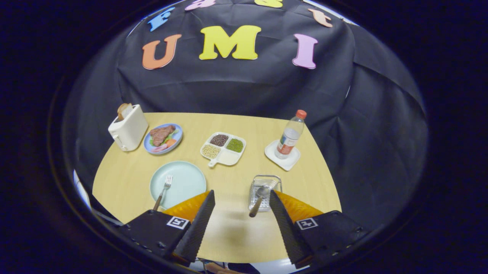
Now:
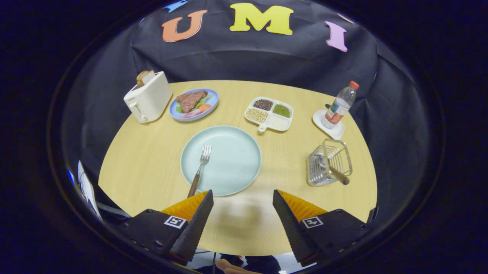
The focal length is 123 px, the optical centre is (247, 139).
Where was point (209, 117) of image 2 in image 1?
[174, 151]
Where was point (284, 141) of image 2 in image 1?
[231, 174]
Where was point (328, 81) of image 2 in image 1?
[296, 104]
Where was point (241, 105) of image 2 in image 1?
[200, 141]
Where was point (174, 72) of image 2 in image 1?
[152, 100]
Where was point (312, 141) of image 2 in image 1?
[259, 173]
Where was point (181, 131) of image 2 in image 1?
[152, 162]
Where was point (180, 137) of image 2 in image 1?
[151, 167]
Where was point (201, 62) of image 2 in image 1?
[174, 93]
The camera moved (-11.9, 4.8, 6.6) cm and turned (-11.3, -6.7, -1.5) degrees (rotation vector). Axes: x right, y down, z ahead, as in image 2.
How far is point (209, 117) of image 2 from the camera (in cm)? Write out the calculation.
Same point in image 1: (174, 151)
Lens distortion: too large to triangulate
Estimated depth ~ 41.6 cm
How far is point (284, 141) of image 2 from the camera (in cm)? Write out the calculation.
Same point in image 1: (231, 174)
Lens distortion: too large to triangulate
Estimated depth ~ 35.5 cm
